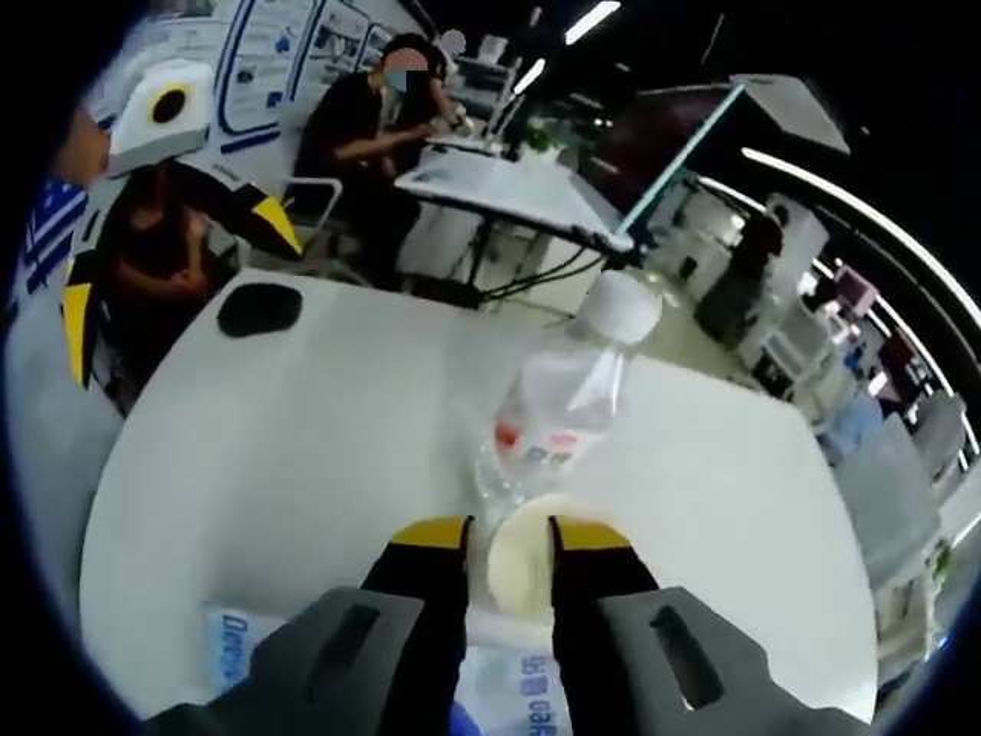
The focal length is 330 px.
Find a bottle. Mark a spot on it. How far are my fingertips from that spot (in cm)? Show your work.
Where the fingertips would meet: pixel (533, 506), depth ≈ 12.8 cm
Bottle: pixel (560, 405), depth ≈ 14.9 cm
Ahead = object depth − fingertip depth = 14.9 − 12.8 = 2.1 cm
Right of the fingertips ≈ 1.4 cm
Down from the fingertips ≈ -4.1 cm
Straight-line distance = √(ahead² + right² + down²) = √(2.1² + 1.4² + (-4.1)²) = 4.8 cm
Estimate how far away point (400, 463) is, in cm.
22.6
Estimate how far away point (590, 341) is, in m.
0.139
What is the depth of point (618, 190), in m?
0.340
